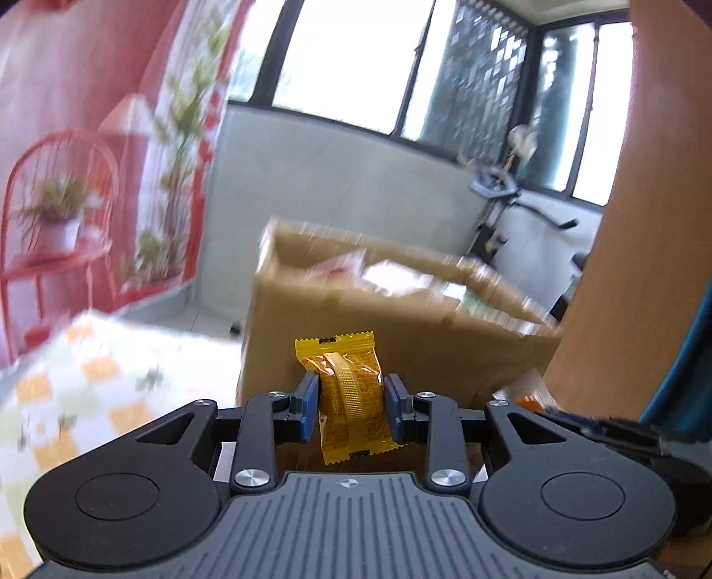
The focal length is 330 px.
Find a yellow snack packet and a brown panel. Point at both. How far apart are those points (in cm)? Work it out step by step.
Yellow snack packet: at (349, 392), depth ≈ 13.6 cm
Brown panel: at (631, 267), depth ≈ 49.9 cm
Gap across the image ≈ 57.7 cm
Depth gap = 49.9 - 13.6 = 36.3 cm
Straight-line distance = √(gap across the image² + depth gap²) = √(57.7² + 36.3²) = 68.2 cm
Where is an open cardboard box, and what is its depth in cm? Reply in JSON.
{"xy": [400, 329], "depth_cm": 23.5}
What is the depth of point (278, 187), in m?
1.554
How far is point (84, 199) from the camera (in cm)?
69.1
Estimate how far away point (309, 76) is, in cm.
148.0
